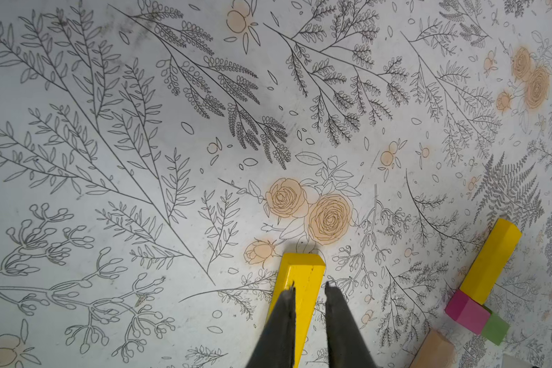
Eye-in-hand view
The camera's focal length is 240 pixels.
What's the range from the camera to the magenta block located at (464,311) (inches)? roughly 10.3 in
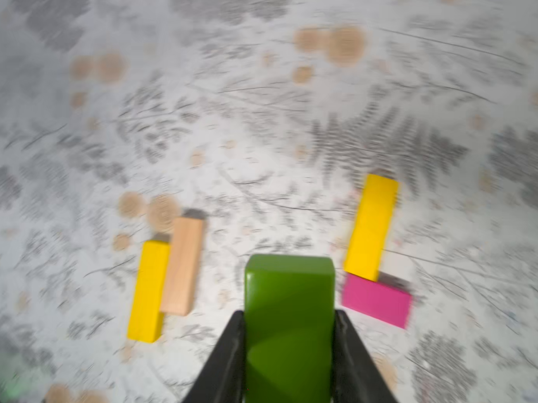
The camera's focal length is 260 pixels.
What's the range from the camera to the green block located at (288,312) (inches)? roughly 3.3 in
